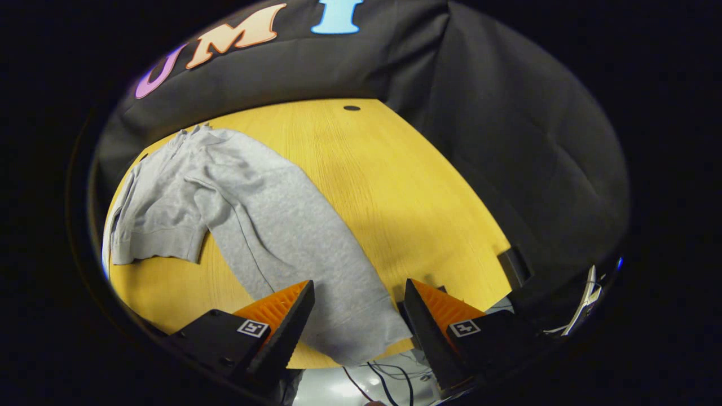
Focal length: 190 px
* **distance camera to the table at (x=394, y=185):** 0.28 m
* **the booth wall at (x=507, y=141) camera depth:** 0.43 m
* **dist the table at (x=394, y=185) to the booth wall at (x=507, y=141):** 0.52 m
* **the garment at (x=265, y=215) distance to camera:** 0.21 m
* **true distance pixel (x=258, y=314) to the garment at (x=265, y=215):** 0.16 m
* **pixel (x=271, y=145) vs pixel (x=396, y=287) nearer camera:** Pixel (x=396, y=287)
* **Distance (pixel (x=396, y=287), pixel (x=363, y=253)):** 0.06 m
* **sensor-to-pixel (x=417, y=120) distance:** 0.72 m
